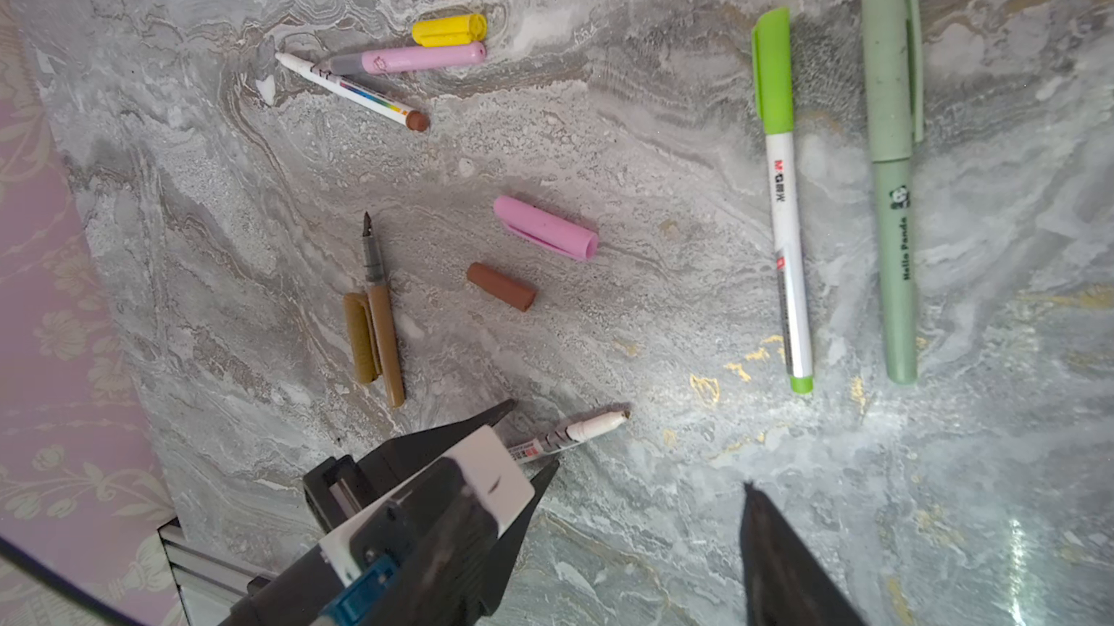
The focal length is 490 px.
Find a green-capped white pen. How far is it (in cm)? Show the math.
Pixel: (785, 210)
Endpoints: (768, 11), (796, 392)
Apparent span = √((796 − 768)² + (392 − 11)²) = 382 px
Real span ≈ 14.1 cm
Depth = focal length × real span / apparent span = 490 × 14.1 / 382 = 18.1 cm
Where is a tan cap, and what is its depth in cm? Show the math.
Pixel: (359, 337)
Endpoints: (353, 293), (369, 383)
Apparent span = √((369 − 353)² + (383 − 293)²) = 91 px
Real span ≈ 5.9 cm
Depth = focal length × real span / apparent span = 490 × 5.9 / 91 = 31.8 cm
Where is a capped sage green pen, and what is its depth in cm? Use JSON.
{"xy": [894, 210], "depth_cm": 17.3}
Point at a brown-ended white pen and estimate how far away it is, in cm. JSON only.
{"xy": [351, 88], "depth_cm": 28.5}
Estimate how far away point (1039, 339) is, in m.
0.170
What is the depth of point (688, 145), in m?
0.212
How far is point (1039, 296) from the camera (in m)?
0.168
